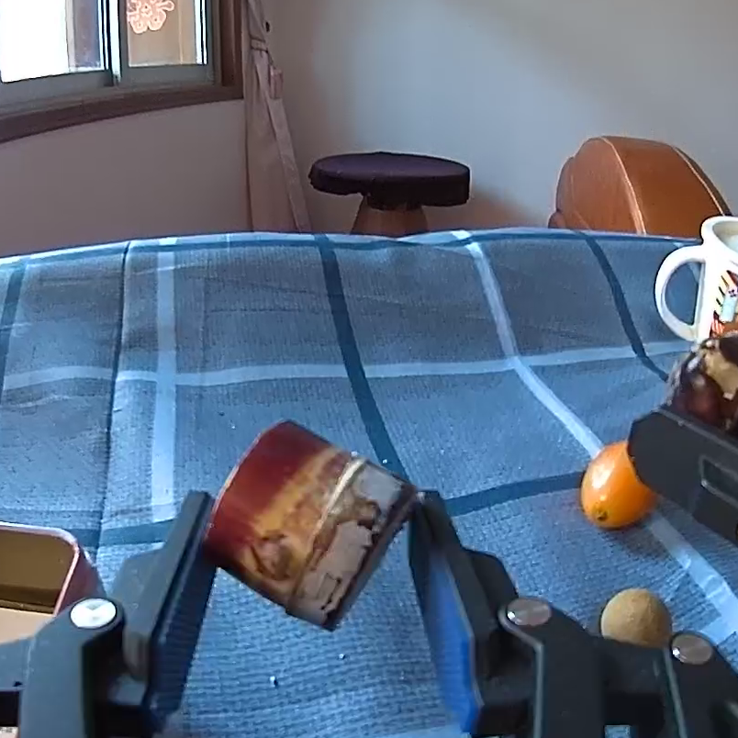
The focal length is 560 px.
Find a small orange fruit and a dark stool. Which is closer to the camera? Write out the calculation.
Small orange fruit: at (615, 499), depth ≈ 20.2 cm
Dark stool: at (396, 184), depth ≈ 188.4 cm
Comparison: 20.2 < 188.4
Closer to the camera: small orange fruit
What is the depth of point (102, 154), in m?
1.492
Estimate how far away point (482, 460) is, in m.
0.255
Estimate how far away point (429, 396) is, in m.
0.303
